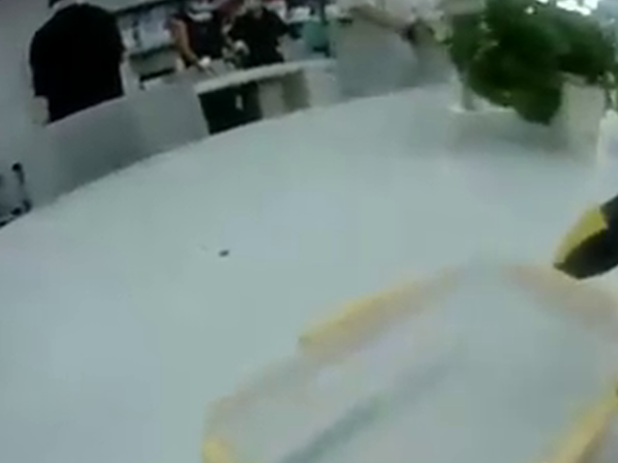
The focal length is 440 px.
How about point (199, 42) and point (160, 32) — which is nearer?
point (199, 42)

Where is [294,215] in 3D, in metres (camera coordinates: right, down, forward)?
(-0.016, -0.017, 0.483)

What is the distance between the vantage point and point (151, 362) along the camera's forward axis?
29.2cm

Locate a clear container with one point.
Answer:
(418, 443)

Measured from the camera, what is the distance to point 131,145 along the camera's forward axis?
2.886 feet

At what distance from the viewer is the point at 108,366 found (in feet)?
0.977

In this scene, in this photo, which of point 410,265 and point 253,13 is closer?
point 410,265

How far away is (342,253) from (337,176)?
216 millimetres

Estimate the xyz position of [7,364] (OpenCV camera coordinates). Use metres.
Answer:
(-0.290, 0.101, 0.330)

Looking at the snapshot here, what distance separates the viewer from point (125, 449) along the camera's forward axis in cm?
22.2

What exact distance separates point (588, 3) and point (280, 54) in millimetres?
2735

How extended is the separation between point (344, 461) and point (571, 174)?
19.65 inches

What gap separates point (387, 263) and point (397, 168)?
0.257 m

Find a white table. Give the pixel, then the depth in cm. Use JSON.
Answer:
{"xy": [77, 433], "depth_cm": 24.0}

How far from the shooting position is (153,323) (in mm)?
338

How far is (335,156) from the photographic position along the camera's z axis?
678 millimetres

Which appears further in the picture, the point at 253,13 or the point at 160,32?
the point at 160,32

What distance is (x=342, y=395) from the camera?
23.5cm

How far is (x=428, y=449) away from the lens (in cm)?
19.0
